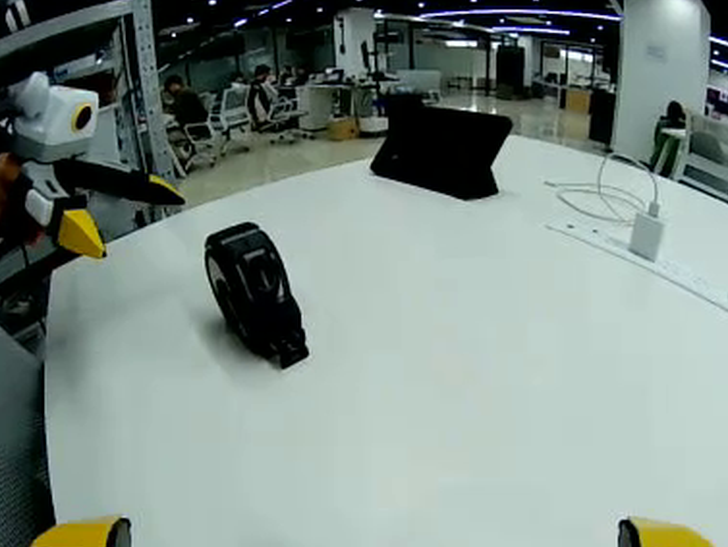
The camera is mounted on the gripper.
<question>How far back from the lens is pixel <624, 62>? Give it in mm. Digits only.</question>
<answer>4003</answer>
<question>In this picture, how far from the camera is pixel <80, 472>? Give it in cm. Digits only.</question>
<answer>19.9</answer>
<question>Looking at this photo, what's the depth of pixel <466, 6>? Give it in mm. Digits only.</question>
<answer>5714</answer>
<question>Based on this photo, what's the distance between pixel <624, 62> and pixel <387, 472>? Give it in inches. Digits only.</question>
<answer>229.6</answer>
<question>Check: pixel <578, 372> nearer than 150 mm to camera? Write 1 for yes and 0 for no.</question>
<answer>0</answer>
